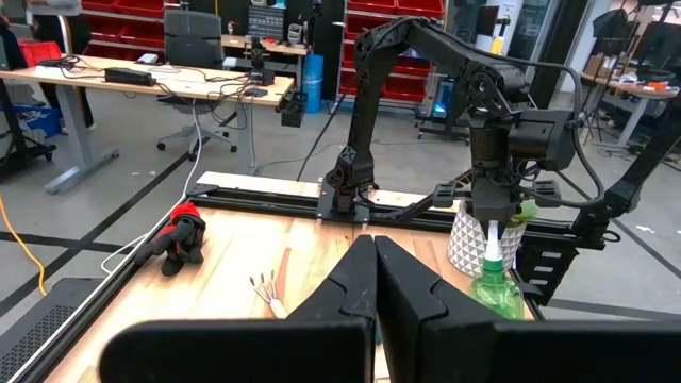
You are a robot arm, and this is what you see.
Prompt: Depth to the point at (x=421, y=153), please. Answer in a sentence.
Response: From where the picture was taken, the point at (x=421, y=153) is about 366.1 centimeters away.

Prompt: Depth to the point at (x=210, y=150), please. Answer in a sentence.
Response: From where the picture was taken, the point at (x=210, y=150) is about 318.6 centimeters away.

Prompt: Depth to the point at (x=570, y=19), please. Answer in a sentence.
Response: From where the picture was taken, the point at (x=570, y=19) is about 60.2 centimeters away.

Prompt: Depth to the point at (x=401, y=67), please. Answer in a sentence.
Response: From where the picture was taken, the point at (x=401, y=67) is about 454.6 centimeters away.

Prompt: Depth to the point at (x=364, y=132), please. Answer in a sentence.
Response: From where the picture was taken, the point at (x=364, y=132) is about 72.1 centimeters away.

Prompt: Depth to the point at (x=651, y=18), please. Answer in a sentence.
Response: From where the picture was taken, the point at (x=651, y=18) is about 422.7 centimeters away.

